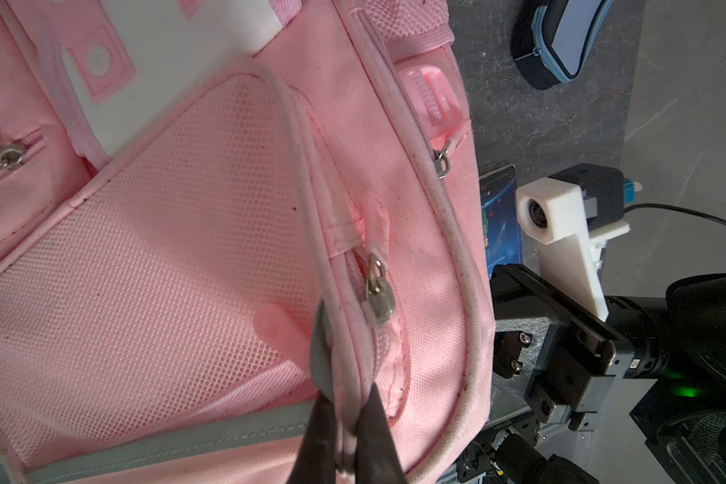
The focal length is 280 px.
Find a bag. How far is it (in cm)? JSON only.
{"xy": [557, 27], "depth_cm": 35.7}
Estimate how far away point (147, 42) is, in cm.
13.7
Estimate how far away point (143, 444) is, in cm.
13.1
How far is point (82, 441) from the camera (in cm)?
14.2
